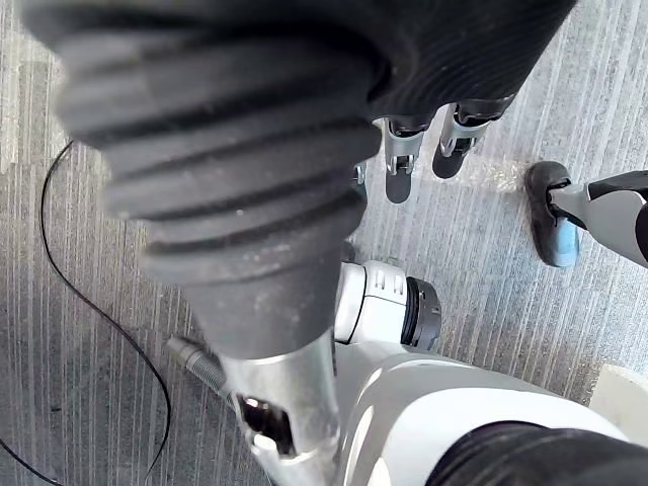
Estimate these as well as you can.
Input: How much is the distance from pixel (484, 459) to pixel (524, 37)? (Unit: millimeters)
Output: 109 mm
Input: Looking at this photo, is pixel (225, 344) or pixel (48, 308) farther from where the picture was taken?
Output: Pixel (48, 308)
Input: Find the depth of pixel (324, 444). (Unit: millimeters)
Output: 75 mm
